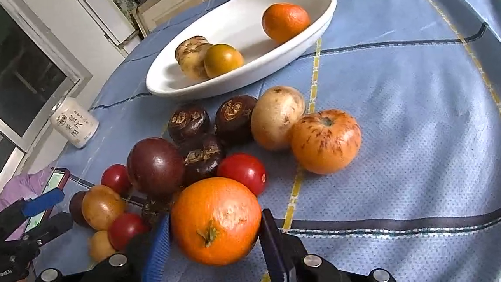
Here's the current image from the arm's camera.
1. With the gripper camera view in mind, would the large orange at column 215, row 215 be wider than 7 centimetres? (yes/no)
No.
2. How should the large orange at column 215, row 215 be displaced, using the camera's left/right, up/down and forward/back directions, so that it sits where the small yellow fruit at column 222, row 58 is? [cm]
right 0.6, up 11.3, forward 10.1
